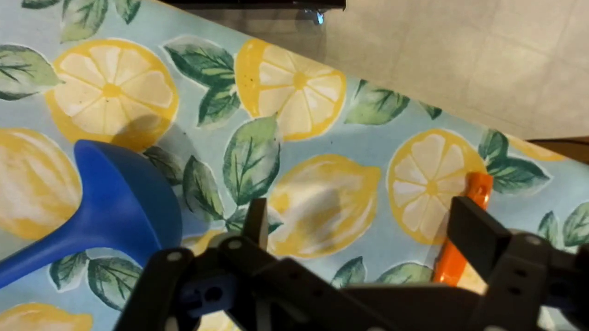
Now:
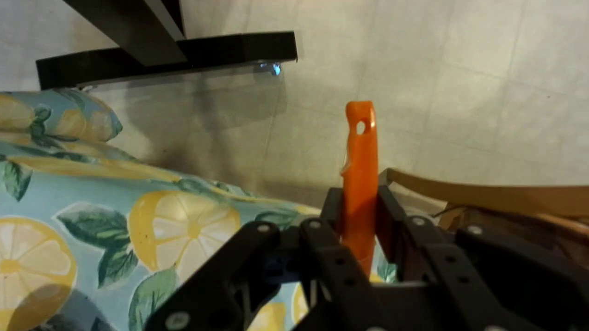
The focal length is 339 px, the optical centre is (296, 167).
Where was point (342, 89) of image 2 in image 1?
[384, 47]
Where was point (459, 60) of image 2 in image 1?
[507, 31]
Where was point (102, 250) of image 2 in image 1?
[206, 87]
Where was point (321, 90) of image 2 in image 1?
[362, 46]
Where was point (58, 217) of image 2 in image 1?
[165, 46]
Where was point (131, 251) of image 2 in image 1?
[234, 93]
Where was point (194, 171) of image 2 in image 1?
hidden
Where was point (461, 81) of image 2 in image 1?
[506, 52]
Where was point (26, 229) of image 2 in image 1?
[132, 55]
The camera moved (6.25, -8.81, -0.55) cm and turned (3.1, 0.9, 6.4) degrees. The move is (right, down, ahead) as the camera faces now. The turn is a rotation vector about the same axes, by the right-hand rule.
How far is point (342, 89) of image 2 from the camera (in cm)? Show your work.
In image 1: (384, 47)
Lens distortion: small
Corrected for the turn = (384, 47) rotated by (-3.1, -0.9, -6.4) degrees = (364, 59)
Shift in y = 59 - 89 = -30 px
Pixels from centre = 59 - 167 = -108 px
Depth = (focal length * move down - pixels from centre * move ahead) / shift = (339 * (-8.81) - (-108) * (-0.55)) / (-30) = (-2986.59 - 59.4) / (-30) = -3045.99 / (-30) = 101.5 cm
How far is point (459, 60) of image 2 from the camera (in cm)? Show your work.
In image 1: (507, 31)
Lens distortion: small
Corrected for the turn = (507, 31) rotated by (-3.1, -0.9, -6.4) degrees = (480, 31)
Shift in y = 31 - 60 = -29 px
Pixels from centre = 31 - 167 = -136 px
Depth = (focal length * move down - pixels from centre * move ahead) / shift = (339 * (-8.81) - (-136) * (-0.55)) / (-29) = (-2986.59 - 74.8) / (-29) = -3061.39 / (-29) = 105.6 cm
